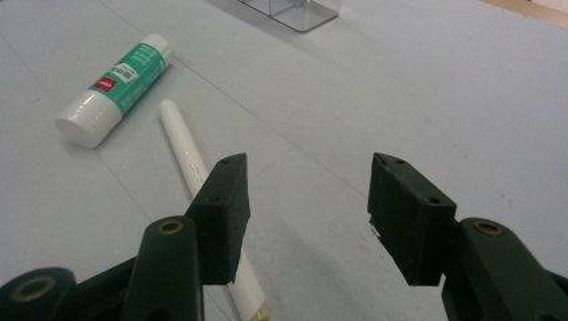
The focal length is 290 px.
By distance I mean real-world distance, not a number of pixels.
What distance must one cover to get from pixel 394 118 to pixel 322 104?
0.05 metres

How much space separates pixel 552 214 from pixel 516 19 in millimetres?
239

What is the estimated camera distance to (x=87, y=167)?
0.17 m

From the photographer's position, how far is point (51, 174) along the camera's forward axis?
0.555ft

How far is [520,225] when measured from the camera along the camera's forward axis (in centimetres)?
15.6

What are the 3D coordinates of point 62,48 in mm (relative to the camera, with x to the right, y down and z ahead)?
(-191, -96, 249)

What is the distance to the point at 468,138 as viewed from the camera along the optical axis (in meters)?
0.19

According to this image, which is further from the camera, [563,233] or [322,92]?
[322,92]

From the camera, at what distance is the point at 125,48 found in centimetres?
25.1

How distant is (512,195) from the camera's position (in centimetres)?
16.7

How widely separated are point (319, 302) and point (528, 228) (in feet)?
0.40

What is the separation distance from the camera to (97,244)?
0.14m

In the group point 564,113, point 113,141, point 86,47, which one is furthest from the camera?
point 86,47

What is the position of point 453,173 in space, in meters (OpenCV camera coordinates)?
(0.103, 0.008, 0.176)

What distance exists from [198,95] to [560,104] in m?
0.27

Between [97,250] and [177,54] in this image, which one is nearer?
[97,250]

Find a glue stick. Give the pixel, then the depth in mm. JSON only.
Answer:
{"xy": [114, 86], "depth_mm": 182}

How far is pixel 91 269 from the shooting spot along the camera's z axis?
0.448 feet

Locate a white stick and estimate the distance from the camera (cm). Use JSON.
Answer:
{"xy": [190, 157], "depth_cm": 16.3}
